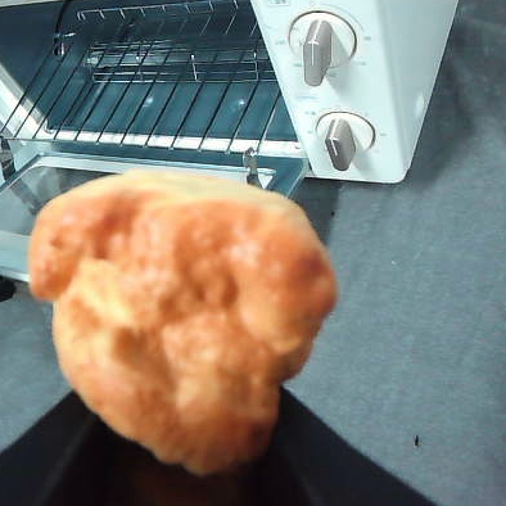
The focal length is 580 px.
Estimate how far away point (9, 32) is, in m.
0.510
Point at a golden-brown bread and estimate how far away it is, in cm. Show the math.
Pixel: (185, 319)
Edge pixels: (30, 236), (301, 367)
Size in pixels = √((301 − 30)² + (367 − 236)²) = 301 px
Physical size ≈ 4.7 cm
Depth = focal length × physical size ÷ size in pixels = 580 × 4.7 ÷ 301 = 9.1 cm
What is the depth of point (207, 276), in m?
0.084
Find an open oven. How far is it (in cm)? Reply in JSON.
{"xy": [397, 48], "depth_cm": 32.3}
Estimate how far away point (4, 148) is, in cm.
56.9
